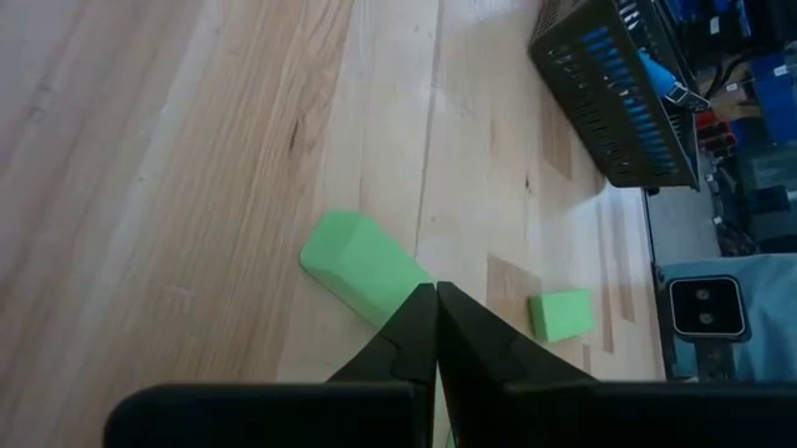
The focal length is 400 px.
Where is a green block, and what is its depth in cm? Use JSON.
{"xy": [561, 309], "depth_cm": 19.0}
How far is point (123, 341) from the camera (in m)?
0.081
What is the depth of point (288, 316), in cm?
10.7
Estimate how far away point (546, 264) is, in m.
0.212
